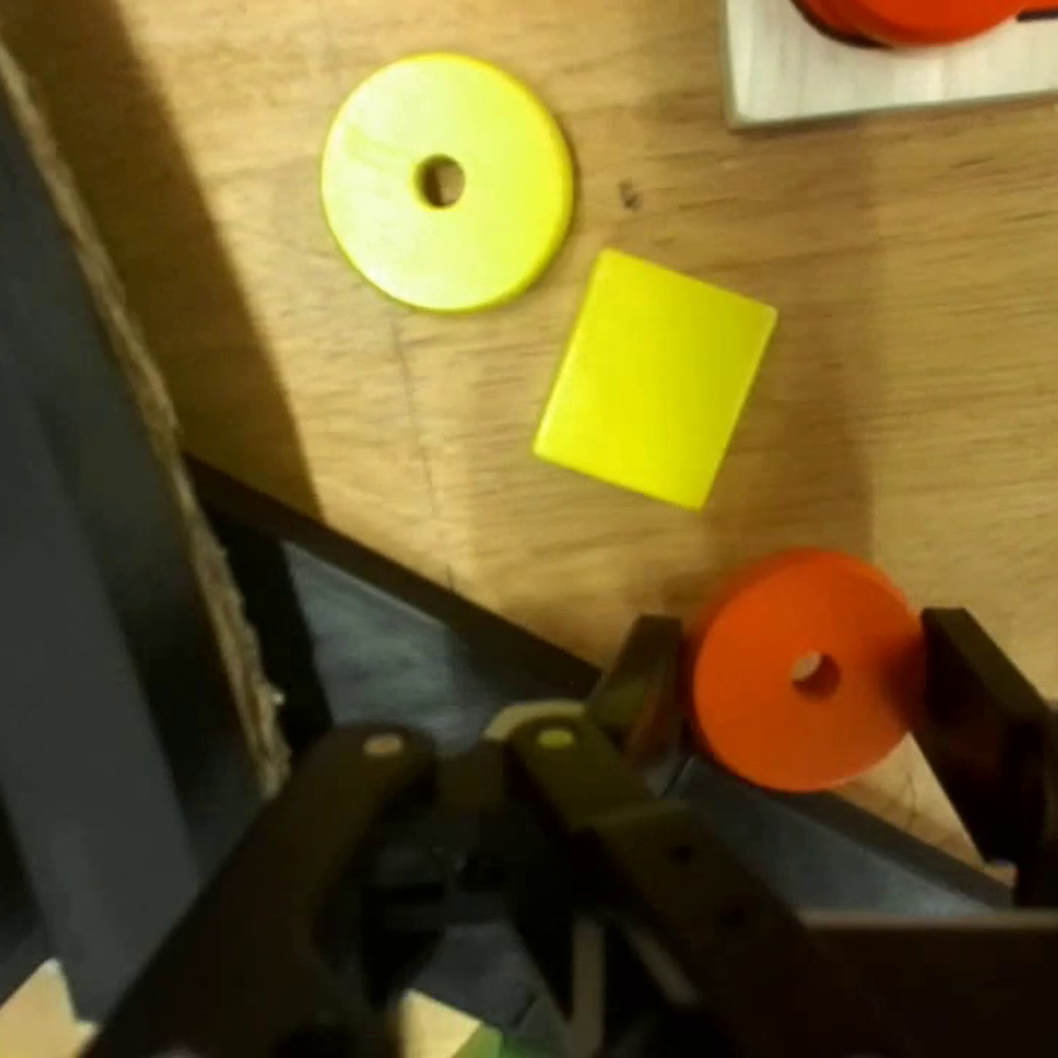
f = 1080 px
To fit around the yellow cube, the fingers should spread 28 millimetres.
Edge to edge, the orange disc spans 34 millimetres.
